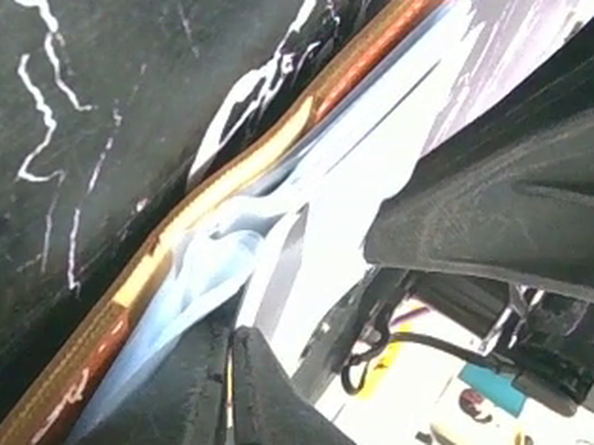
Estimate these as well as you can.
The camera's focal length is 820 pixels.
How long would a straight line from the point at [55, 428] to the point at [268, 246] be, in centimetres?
4.5cm
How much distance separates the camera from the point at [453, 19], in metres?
0.156m
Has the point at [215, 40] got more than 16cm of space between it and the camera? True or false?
false
